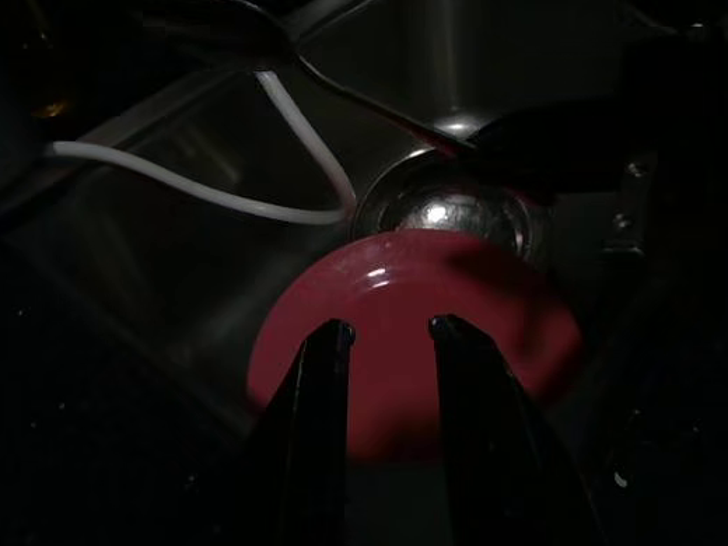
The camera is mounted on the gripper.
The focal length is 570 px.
Of the drain at pixel [464, 214] and the surface at [101, 174], the lower depth value goes to the surface at [101, 174].
As the crow flies, the drain at pixel [464, 214] to the surface at [279, 343] is 0.210 m.
From where the picture was taken, the surface at [441, 209] is about 0.514 m away.
The range from the camera to the surface at [279, 343] is 0.402 m.
The distance separating the surface at [27, 193] and the surface at [441, 209] is roughly 0.327 m.
Measured from the camera, the surface at [105, 139] is 0.416 m away.
